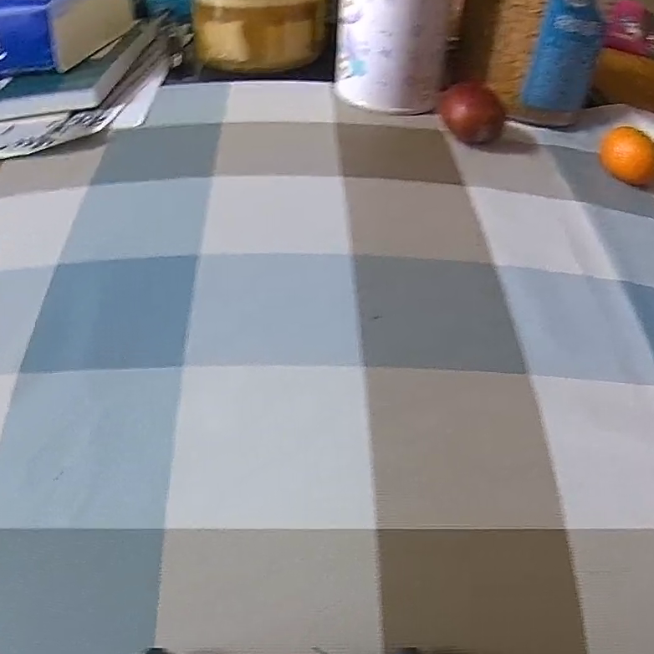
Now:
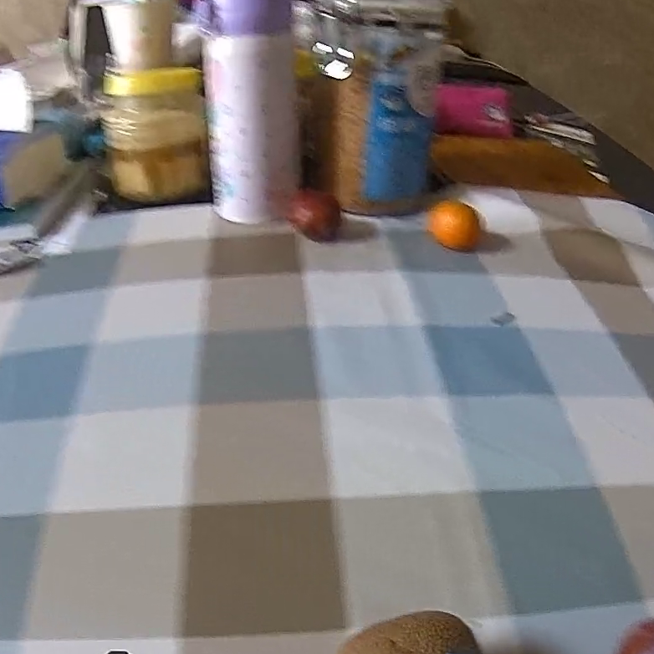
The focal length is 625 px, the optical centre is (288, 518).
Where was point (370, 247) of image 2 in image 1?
[535, 164]
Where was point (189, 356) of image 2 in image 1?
[346, 291]
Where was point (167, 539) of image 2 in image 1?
[356, 584]
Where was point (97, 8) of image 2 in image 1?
out of view
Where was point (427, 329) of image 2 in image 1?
[627, 289]
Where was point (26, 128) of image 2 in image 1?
out of view
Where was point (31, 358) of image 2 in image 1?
[110, 272]
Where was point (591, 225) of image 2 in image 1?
out of view
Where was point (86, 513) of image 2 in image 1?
[228, 533]
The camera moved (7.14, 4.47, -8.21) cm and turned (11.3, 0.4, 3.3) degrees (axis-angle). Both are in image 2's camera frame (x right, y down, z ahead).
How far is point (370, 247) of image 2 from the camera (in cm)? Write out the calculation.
Match in image 1: (535, 164)
Lens distortion: too large to triangulate
Estimated depth ≈ 41.3 cm
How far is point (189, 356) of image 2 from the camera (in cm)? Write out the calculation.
Match in image 1: (346, 291)
Lens distortion: too large to triangulate
Estimated depth ≈ 33.5 cm
